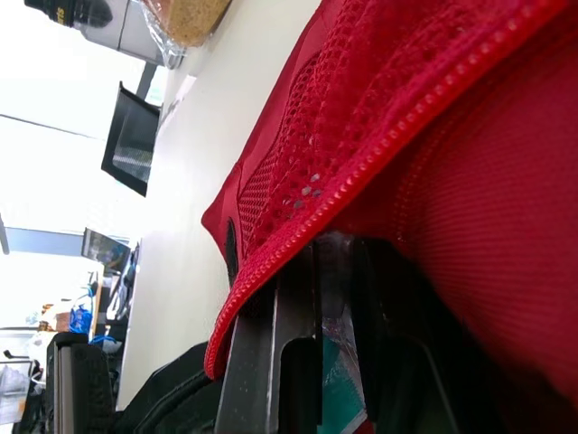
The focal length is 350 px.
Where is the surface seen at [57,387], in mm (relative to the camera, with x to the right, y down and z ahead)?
(-82, 59, 121)

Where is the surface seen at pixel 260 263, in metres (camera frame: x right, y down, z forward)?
(-0.006, 0.008, 0.064)

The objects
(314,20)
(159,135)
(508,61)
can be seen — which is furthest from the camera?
(159,135)

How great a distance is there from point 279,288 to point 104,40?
1.898 ft

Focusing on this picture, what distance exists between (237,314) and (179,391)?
47 millimetres

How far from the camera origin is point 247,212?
0.139 meters

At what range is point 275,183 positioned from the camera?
0.087 metres

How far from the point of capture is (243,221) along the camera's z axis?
0.141 metres

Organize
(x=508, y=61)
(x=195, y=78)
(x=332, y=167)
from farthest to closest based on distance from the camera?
1. (x=195, y=78)
2. (x=332, y=167)
3. (x=508, y=61)

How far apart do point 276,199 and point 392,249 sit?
0.093 ft

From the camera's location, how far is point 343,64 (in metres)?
0.081

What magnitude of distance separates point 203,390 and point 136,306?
0.535m

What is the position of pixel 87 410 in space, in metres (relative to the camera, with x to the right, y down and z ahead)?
(-0.069, 0.065, 0.118)

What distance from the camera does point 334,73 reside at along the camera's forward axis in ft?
0.270

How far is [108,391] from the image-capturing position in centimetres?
12.8

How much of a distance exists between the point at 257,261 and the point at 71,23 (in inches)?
22.61

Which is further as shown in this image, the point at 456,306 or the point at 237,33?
the point at 237,33

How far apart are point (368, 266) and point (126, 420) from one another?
0.096 m

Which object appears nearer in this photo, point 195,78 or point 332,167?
point 332,167

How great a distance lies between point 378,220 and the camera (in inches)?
2.96

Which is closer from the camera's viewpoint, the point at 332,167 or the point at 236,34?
the point at 332,167

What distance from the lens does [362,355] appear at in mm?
66

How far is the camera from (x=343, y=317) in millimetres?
85
